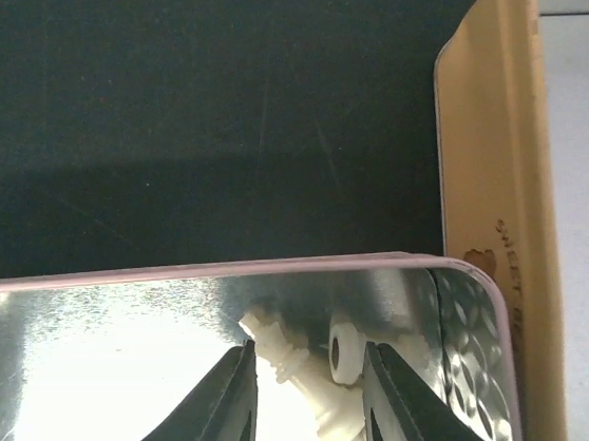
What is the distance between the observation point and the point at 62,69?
14.4 cm

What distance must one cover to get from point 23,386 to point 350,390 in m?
0.106

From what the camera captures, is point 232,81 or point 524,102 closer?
point 524,102

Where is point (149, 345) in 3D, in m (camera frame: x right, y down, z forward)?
(-0.047, 0.041, 0.134)

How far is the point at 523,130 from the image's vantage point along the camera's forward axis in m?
0.089

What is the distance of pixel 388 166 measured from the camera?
14.1 centimetres

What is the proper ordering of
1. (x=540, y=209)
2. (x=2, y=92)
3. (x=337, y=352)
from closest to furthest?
(x=540, y=209), (x=337, y=352), (x=2, y=92)

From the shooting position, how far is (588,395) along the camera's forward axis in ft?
0.432

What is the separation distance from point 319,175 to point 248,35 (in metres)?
0.056

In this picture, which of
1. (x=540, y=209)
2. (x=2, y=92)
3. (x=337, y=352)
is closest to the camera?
(x=540, y=209)

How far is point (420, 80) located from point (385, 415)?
11.2 centimetres

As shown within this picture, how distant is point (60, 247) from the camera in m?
0.140

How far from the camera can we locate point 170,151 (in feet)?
0.465

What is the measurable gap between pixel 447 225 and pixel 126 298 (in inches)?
4.27

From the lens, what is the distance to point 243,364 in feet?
0.262

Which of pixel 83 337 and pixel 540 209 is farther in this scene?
pixel 83 337

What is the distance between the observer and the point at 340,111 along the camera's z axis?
0.142 meters

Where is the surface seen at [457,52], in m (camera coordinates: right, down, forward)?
(0.049, -0.051, 0.123)

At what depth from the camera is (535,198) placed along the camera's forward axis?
0.281ft

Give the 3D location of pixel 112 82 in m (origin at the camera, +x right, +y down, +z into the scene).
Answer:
(-0.063, -0.048, 0.144)

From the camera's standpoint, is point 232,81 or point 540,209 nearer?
point 540,209

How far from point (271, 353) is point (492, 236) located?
0.236 ft

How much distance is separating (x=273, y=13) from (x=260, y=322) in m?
0.106
